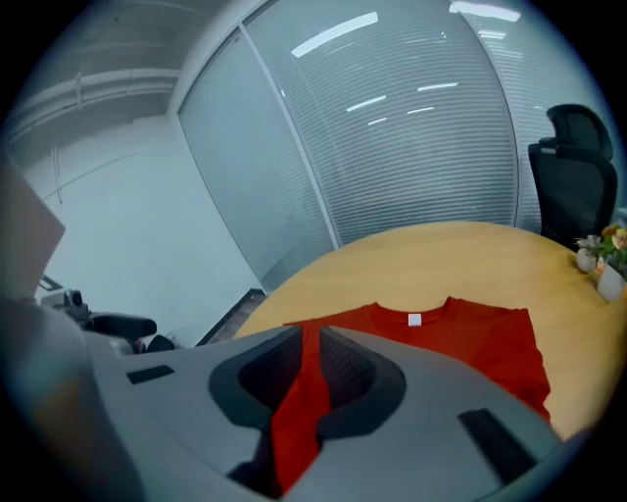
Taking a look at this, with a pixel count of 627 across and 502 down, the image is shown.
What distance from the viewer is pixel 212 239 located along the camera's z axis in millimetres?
1319

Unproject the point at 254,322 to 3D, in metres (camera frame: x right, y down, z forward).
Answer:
(-0.147, 0.182, 0.355)

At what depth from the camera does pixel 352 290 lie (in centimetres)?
34.0

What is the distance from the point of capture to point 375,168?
63.0cm

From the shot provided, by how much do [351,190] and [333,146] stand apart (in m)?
0.25

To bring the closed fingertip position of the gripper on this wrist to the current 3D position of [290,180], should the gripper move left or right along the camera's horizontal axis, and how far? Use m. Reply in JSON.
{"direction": "left", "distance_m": 0.114}

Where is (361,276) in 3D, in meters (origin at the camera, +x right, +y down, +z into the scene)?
(0.137, 0.061, 0.376)

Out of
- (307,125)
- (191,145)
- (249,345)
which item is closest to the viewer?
(249,345)

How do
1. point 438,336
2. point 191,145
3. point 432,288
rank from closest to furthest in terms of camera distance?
point 438,336 → point 432,288 → point 191,145

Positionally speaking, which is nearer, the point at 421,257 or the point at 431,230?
the point at 421,257

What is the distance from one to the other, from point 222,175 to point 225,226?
1.744 feet

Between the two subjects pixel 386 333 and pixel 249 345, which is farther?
pixel 386 333

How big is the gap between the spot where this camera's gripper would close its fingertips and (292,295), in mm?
308

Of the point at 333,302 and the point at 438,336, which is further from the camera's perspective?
the point at 333,302

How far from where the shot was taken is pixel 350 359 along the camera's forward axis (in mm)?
72

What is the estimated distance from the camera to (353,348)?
7.1cm

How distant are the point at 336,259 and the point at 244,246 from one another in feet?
3.97

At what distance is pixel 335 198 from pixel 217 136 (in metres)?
1.07

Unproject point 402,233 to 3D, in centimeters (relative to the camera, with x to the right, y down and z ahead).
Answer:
(33.9, -7.1, 49.0)

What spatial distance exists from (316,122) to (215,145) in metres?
0.89

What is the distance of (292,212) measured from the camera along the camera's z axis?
97.0 cm

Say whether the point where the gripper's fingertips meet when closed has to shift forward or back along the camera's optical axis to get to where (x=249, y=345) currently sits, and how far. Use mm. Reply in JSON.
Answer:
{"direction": "back", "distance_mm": 34}

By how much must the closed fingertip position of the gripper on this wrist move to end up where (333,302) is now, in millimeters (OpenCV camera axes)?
(61, 61, 223)

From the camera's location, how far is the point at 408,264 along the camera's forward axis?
1.127 ft

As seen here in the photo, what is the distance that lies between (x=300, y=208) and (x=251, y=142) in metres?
0.56

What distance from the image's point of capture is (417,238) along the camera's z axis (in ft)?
1.39

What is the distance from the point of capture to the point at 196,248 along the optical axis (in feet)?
3.99
